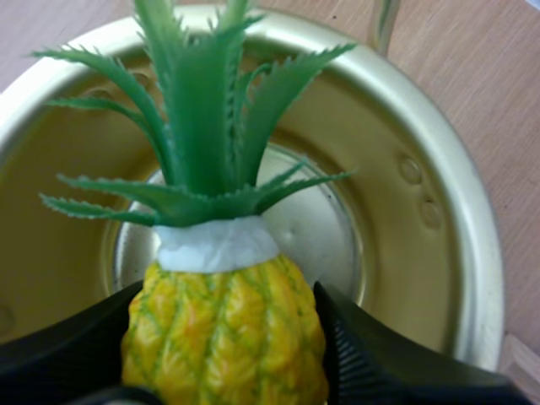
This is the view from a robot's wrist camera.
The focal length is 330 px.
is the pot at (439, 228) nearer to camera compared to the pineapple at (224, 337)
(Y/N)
N
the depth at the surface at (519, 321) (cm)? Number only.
15.4
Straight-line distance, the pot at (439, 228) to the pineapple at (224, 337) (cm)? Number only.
6.9
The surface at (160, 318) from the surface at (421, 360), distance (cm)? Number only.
5.7
